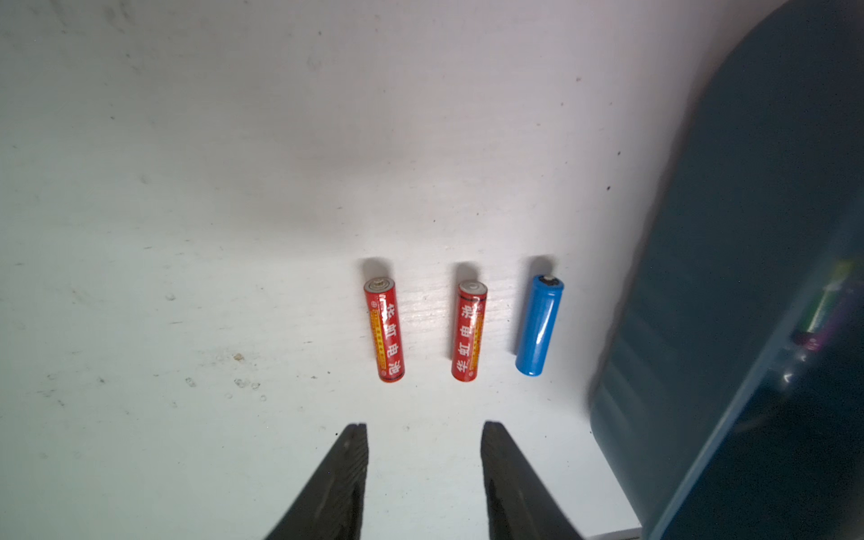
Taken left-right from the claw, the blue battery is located 0.051 metres right.
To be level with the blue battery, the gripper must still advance 0.052 metres.
